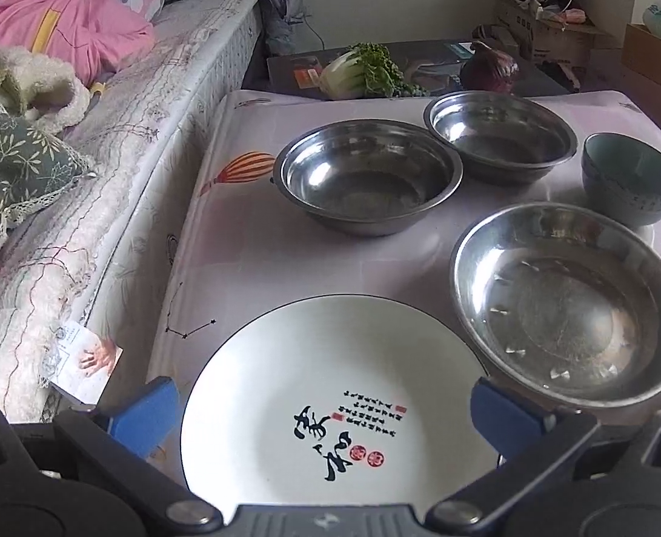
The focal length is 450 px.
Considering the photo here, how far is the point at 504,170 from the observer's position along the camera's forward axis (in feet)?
1.363

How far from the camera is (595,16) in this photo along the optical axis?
1.304 m

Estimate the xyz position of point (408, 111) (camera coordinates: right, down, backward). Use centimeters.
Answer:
(10.2, -20.5, -56.2)

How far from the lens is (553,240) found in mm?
359

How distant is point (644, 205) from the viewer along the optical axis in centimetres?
34.9

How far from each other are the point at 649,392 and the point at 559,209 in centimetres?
17.9

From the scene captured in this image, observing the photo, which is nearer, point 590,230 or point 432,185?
point 590,230

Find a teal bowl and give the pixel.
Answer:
(630,180)

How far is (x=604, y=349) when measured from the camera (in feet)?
0.972

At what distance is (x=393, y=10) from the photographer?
1671mm

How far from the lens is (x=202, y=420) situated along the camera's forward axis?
25.7cm

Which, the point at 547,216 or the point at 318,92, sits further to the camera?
the point at 318,92

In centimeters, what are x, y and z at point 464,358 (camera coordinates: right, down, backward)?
(8.6, 5.7, -27.6)

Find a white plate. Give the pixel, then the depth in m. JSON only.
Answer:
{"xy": [321, 408], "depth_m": 0.283}

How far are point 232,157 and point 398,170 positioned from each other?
204 mm

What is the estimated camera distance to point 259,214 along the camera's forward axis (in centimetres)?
43.2

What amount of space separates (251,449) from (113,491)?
8.24 inches

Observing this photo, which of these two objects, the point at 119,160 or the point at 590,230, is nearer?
the point at 590,230

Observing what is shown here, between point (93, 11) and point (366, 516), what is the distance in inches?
38.21
